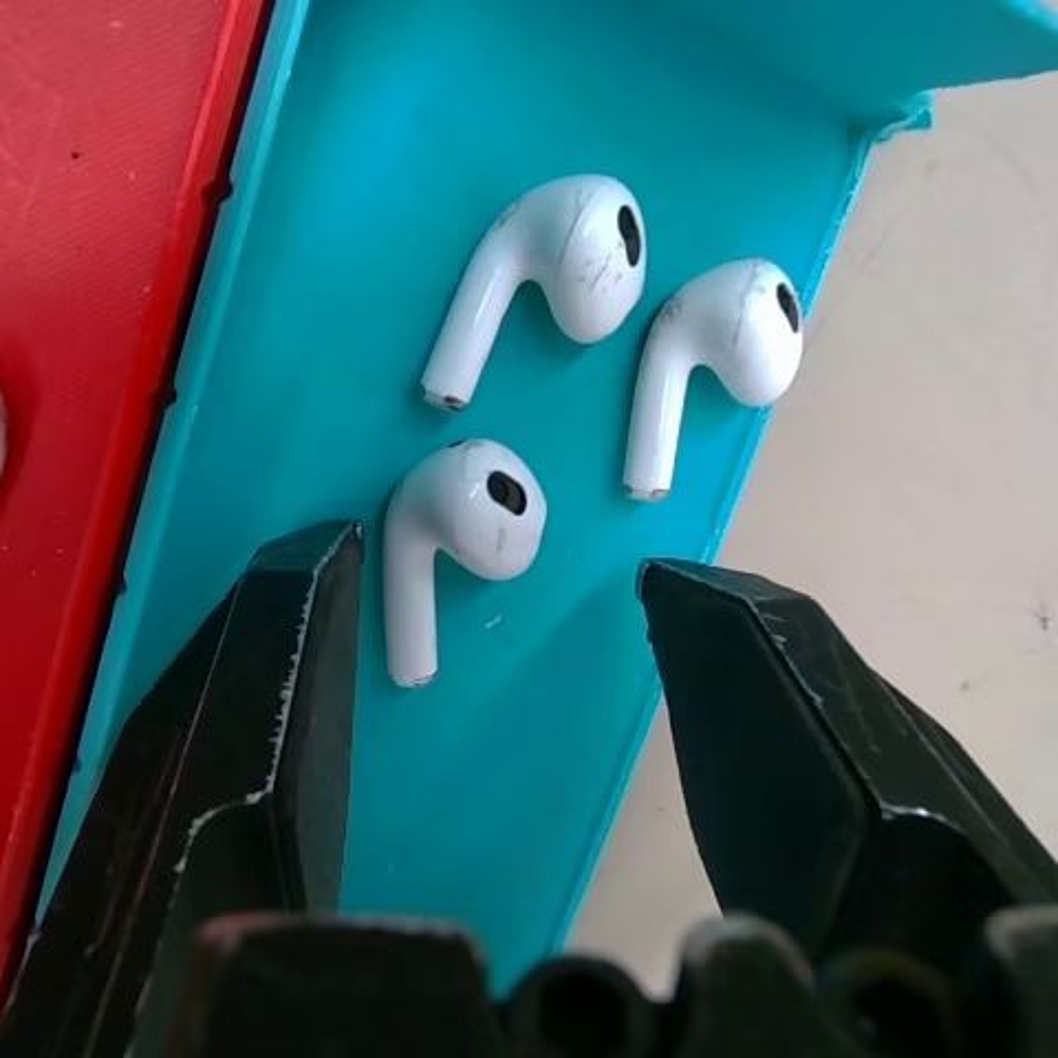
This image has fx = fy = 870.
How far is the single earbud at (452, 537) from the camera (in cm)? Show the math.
Physical span ≈ 2.4 cm
Endpoints: (384, 616), (521, 460)
Span in pixels = √((521 − 384)² + (616 − 460)²) = 208 px
Distance = focal length × physical span ÷ span in pixels = 870 × 2.4 ÷ 208 = 10.0 cm
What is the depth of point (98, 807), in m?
0.06
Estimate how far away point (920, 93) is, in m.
0.10
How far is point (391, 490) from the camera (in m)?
0.10
